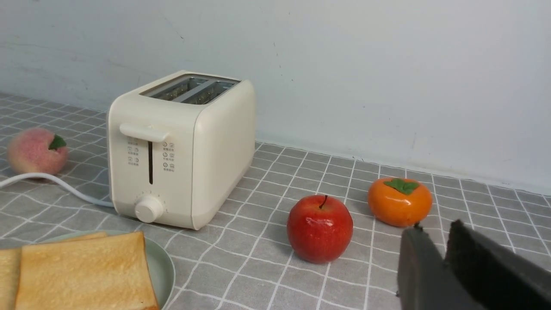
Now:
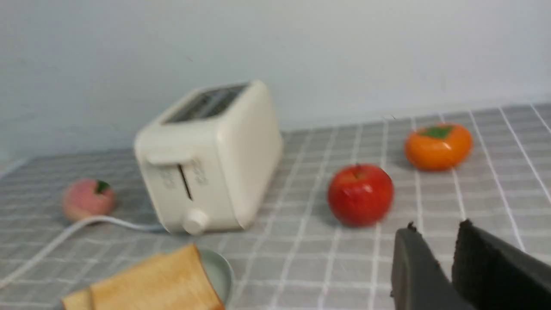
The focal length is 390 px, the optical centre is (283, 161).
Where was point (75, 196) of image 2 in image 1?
[26, 146]
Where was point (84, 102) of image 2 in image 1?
[60, 51]
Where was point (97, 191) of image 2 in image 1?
[50, 146]
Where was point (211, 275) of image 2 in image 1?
[150, 268]
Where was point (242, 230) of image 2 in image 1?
[194, 232]
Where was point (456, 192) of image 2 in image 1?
hidden
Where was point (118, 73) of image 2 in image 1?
[106, 34]
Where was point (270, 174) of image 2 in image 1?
[235, 182]
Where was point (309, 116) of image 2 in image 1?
[285, 135]
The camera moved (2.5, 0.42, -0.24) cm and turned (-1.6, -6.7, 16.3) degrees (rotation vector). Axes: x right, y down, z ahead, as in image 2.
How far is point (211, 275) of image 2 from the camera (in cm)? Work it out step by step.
Same point in image 1: (150, 268)
Lens distortion: small
With the camera's turn undone = (150, 268) rotated by (1.6, 6.7, -16.3) degrees = (232, 279)
Disparity in x = 232 - 211 = 21 px
Pixels from centre = 232 - 283 = -51 px
Depth = (focal length · move right - pixels from centre · move ahead) / disparity = (390 · 2.5 - (-51) · (-0.24)) / 21 = (975 - 12.24) / 21 = 962.76 / 21 = 45.8 cm
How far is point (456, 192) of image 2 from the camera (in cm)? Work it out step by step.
Same point in image 1: hidden, so can't triangulate
Depth ≈ 51.3 cm
